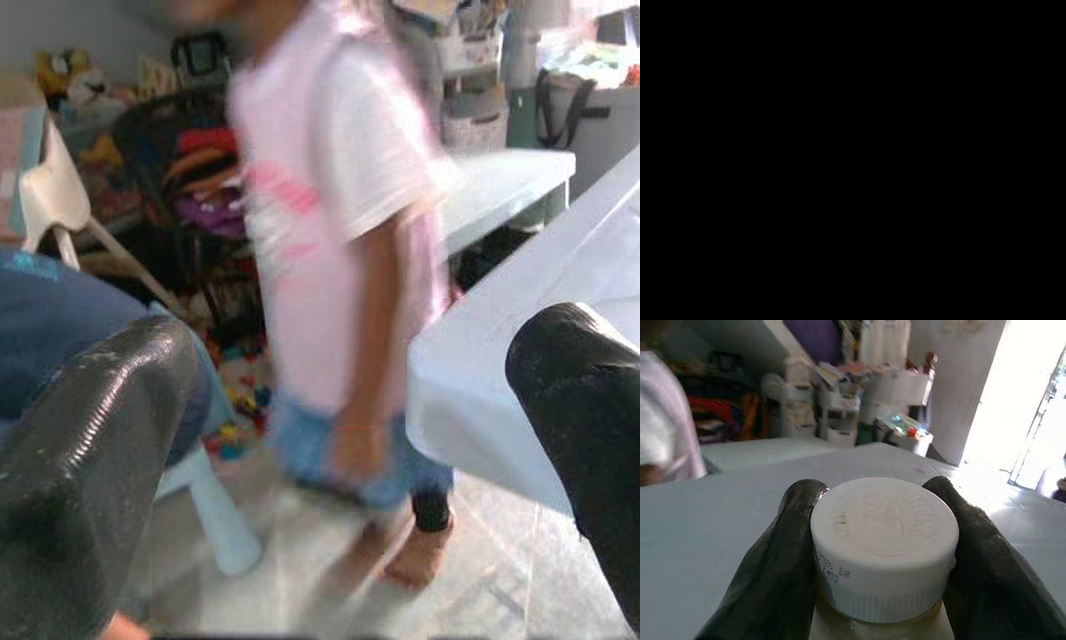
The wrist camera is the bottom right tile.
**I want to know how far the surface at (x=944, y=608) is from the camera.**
0.070 m.

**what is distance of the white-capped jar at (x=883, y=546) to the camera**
0.059 m.

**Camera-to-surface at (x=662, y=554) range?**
0.223 m.

